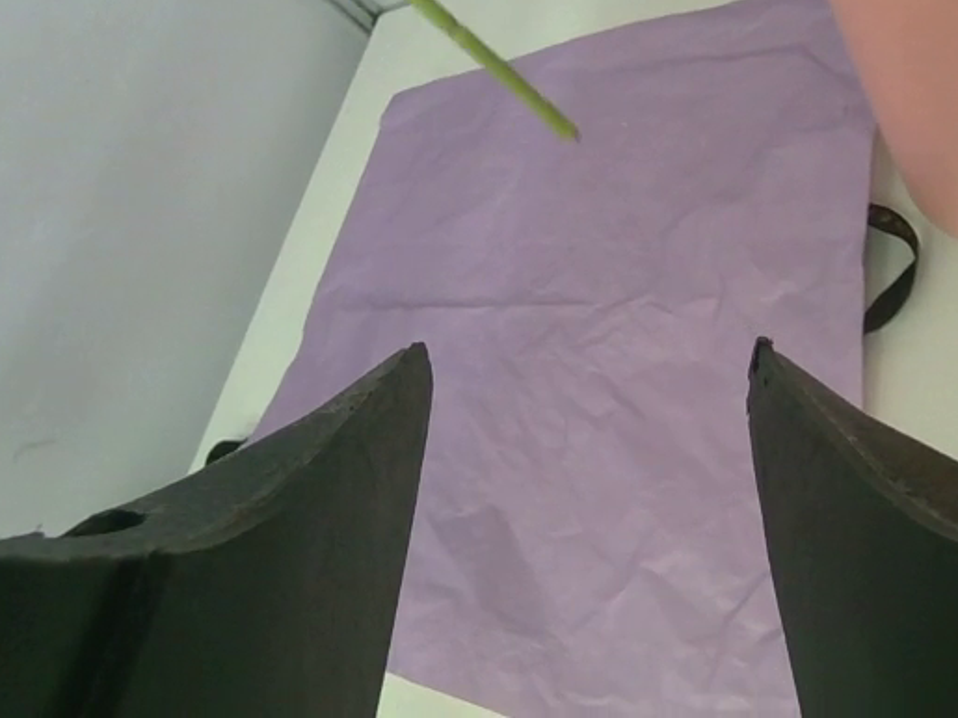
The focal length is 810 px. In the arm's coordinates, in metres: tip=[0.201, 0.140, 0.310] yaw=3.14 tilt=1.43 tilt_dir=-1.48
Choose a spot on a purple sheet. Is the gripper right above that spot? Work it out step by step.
Purple sheet: at (592, 266)
Going straight down, the gripper lands at: (951, 575)
Gap right in the image ≈ -0.207 m
Gap up in the image ≈ 0.236 m
Image right, in the arm's axes = (cos(yaw), sin(yaw)) = (cos(3.14), sin(3.14)) = (-1.000, 0.002)
Image up, in the arm's axes = (-sin(yaw), cos(yaw)) = (-0.002, -1.000)
Move = gap right × image right + gap up × image up = -0.207 × (-1.000, 0.002) + 0.236 × (-0.002, -1.000) = (0.207, -0.236) m
Target = tip + move = (0.201, 0.140) + (0.207, -0.236) = (0.408, -0.096) m
Distance to move = √(0.207² + (-0.236)²) = 0.314 m
Lined up (within 0.02 m)? 0.314 ≥ 0.02, so no
